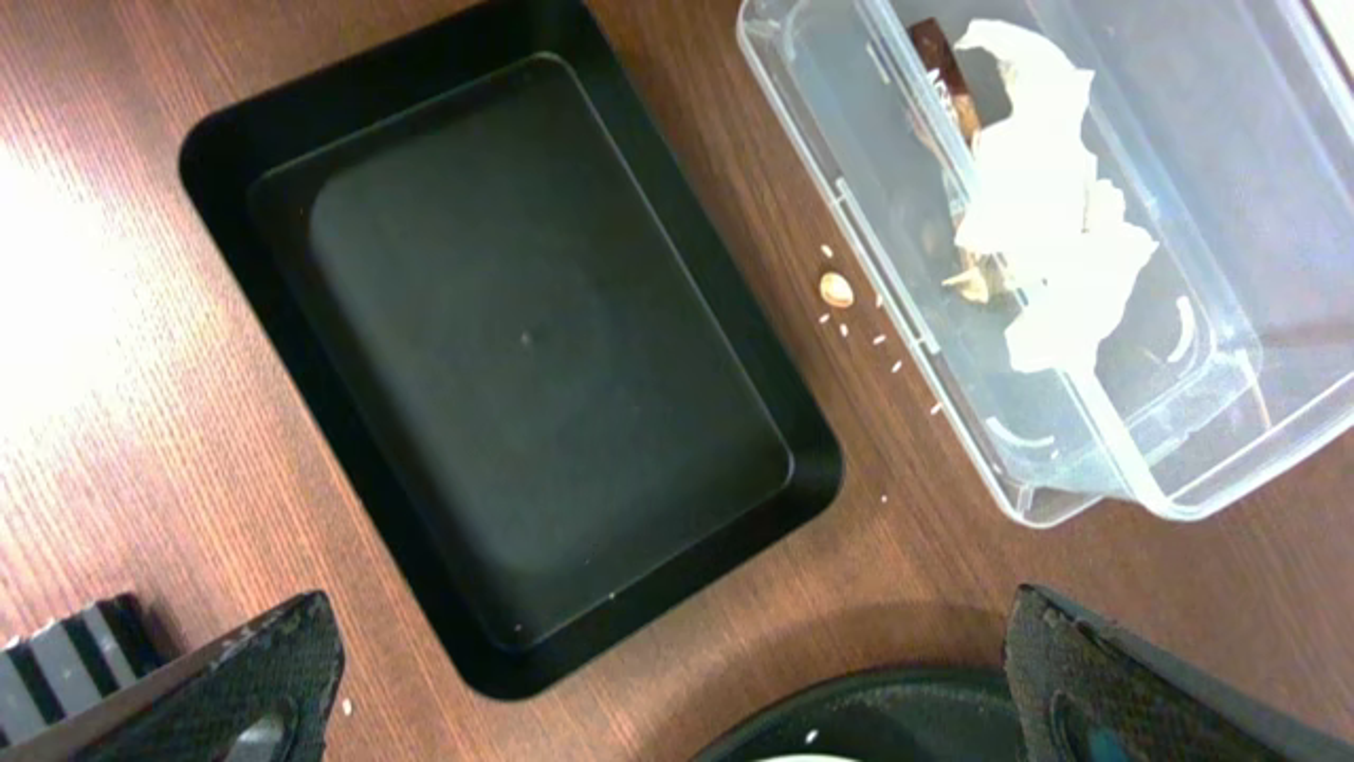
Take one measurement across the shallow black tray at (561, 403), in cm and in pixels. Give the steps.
Actual span ≈ 28.0 cm
Edges: (364, 56), (673, 603)
Span in the image = √((673 − 364)² + (603 − 56)²) = 628 px
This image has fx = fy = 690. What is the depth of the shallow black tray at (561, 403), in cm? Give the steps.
Depth = focal length × actual span ÷ span in the image = 690 × 28.0 ÷ 628 = 30.8 cm
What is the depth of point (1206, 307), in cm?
39.8
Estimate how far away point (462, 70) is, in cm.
33.0
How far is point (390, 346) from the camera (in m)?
0.317
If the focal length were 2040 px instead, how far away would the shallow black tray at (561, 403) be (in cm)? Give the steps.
Depth = focal length × actual span ÷ span in the image = 2040 × 28.0 ÷ 628 = 91.0 cm
